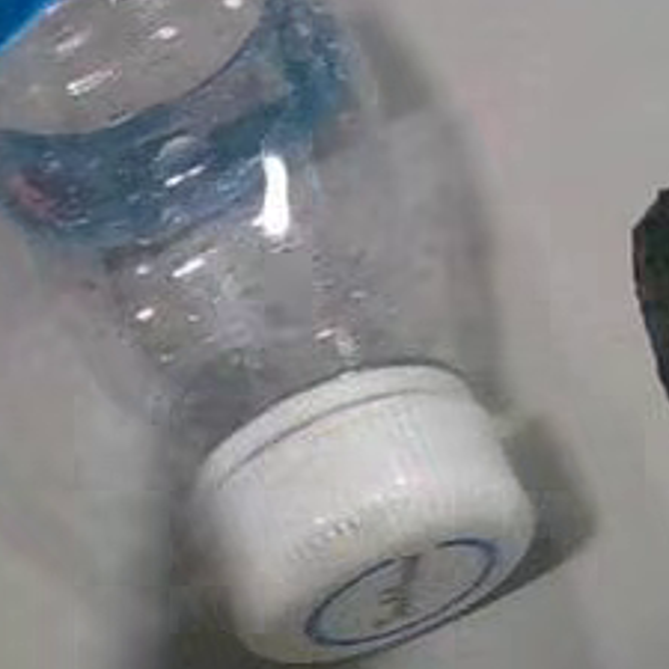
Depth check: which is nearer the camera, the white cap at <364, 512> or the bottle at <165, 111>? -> Of the white cap at <364, 512> and the bottle at <165, 111>, the lower depth value goes to the white cap.
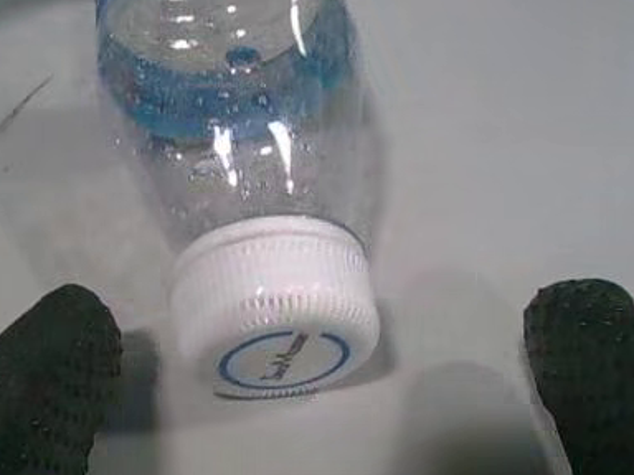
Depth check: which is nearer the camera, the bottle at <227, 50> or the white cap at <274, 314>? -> Of the bottle at <227, 50> and the white cap at <274, 314>, the lower depth value goes to the white cap.
